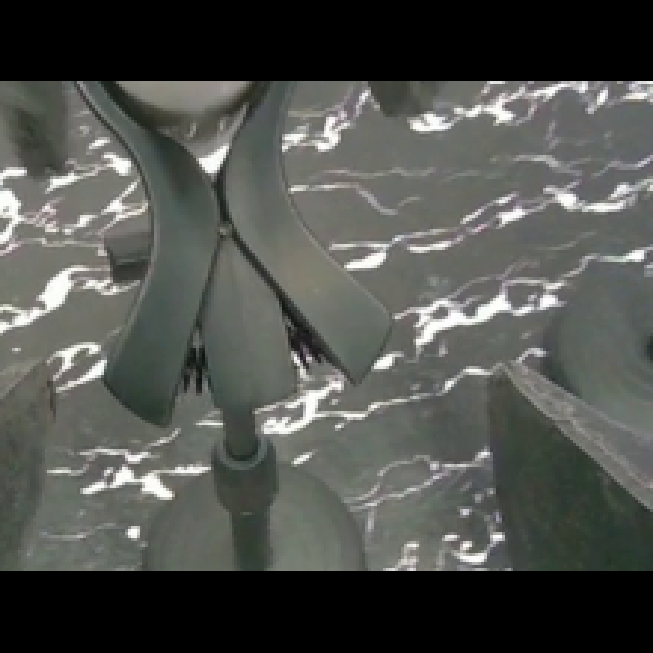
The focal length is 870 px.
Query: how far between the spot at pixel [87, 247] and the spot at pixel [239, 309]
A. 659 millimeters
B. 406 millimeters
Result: B.
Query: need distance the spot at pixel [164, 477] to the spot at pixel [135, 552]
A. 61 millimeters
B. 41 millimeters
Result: B.
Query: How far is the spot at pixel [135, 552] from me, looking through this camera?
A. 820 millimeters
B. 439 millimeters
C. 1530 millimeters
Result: B.
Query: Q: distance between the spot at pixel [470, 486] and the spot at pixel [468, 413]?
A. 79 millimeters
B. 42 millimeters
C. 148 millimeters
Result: B.
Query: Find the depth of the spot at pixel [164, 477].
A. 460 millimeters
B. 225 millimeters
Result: A.
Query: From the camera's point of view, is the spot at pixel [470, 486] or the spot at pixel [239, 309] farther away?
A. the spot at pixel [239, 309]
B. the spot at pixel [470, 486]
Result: B.
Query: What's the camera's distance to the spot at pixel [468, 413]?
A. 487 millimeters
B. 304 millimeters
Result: A.
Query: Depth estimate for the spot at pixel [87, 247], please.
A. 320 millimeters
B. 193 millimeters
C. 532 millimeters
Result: C.
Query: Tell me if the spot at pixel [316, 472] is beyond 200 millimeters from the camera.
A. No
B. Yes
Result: B.
